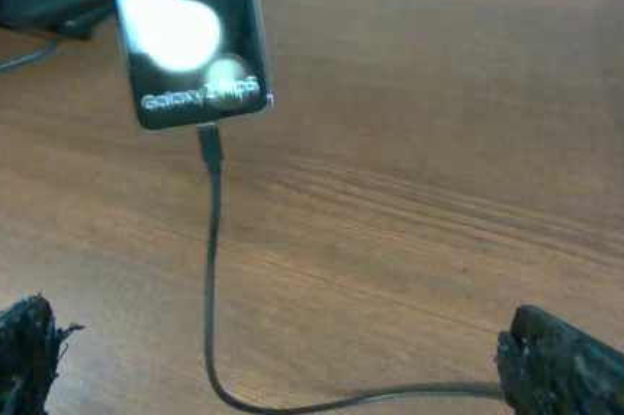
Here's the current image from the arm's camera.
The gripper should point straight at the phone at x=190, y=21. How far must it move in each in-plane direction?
1.8 in to the left and 1.4 in up in the end effector's frame.
